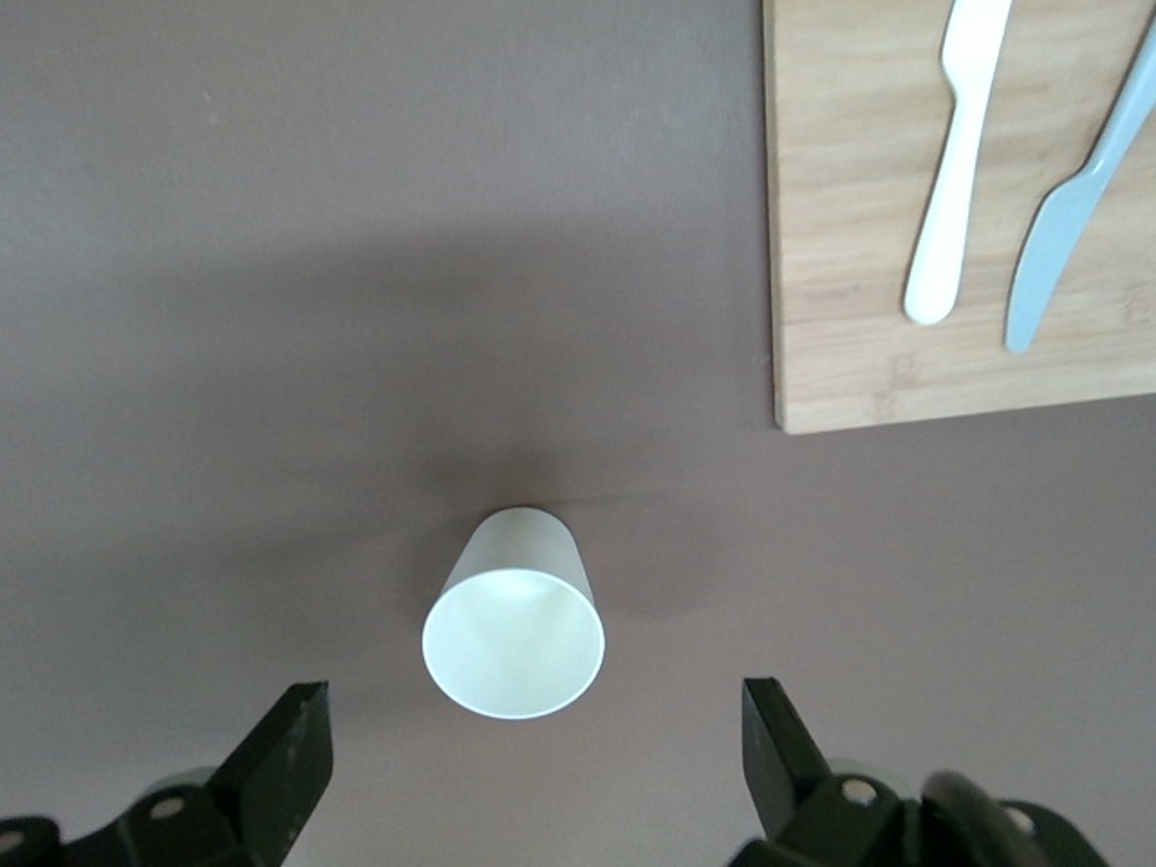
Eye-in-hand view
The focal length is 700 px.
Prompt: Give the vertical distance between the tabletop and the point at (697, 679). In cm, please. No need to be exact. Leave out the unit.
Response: 0

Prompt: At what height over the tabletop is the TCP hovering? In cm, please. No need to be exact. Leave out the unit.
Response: 19

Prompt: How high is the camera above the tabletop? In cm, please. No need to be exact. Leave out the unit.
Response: 33

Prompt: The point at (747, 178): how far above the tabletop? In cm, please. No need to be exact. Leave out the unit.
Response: 0

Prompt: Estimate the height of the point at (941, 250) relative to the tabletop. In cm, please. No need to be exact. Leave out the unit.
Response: 2

